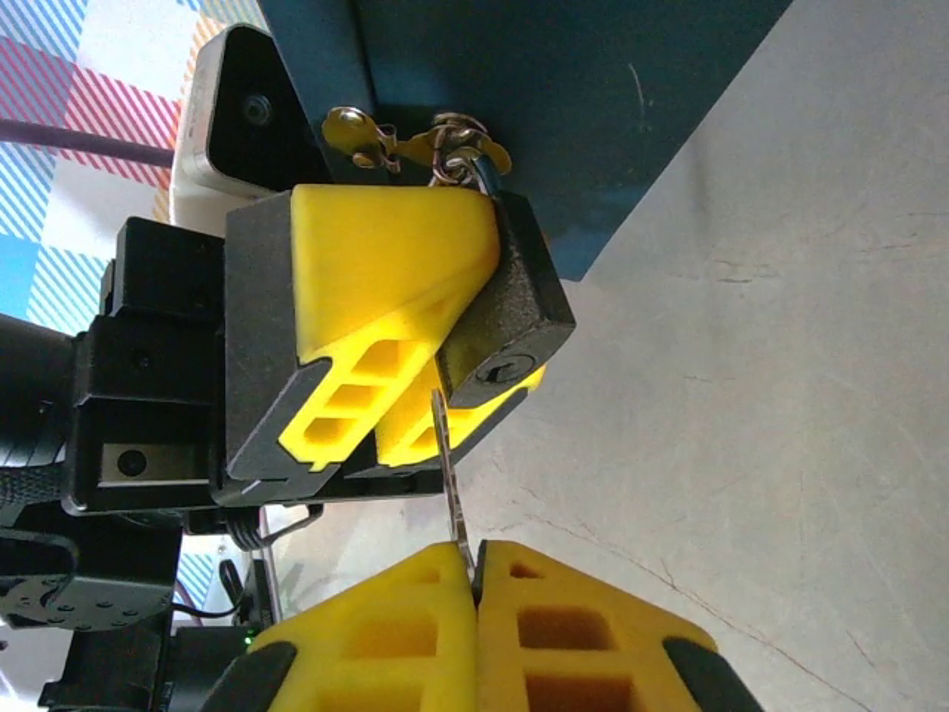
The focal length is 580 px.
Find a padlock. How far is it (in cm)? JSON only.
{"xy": [519, 297], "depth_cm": 9.5}
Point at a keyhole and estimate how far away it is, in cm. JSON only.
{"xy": [494, 374], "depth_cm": 10.5}
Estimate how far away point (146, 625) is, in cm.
40.0
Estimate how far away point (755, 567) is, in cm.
13.0
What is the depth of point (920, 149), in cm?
11.9
